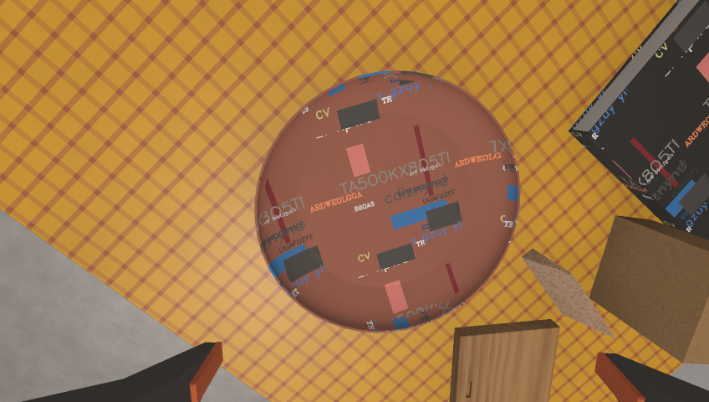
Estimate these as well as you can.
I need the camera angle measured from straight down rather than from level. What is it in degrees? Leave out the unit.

17

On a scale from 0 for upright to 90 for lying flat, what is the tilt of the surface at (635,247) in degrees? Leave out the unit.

0

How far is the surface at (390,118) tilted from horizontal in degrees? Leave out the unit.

0

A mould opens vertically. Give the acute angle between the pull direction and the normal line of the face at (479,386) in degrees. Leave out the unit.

0

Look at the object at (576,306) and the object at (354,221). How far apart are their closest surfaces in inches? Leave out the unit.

1.4

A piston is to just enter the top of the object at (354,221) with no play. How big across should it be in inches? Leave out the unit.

7.7

